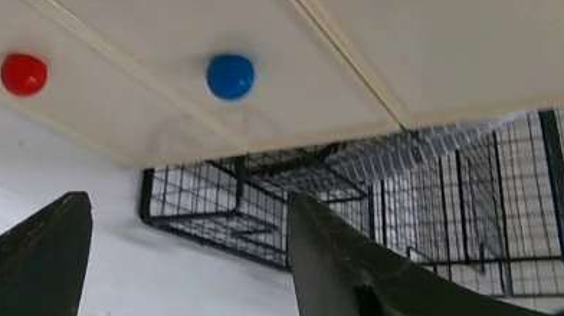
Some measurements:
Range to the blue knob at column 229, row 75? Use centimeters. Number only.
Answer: 21.6
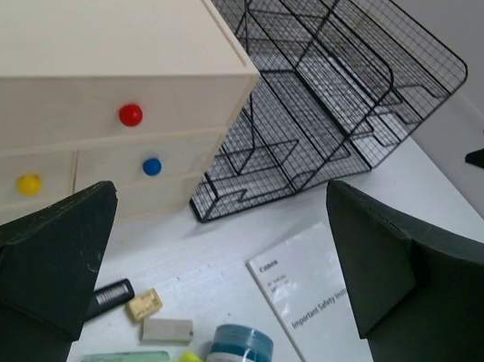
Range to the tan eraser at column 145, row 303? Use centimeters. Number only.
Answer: 38.0
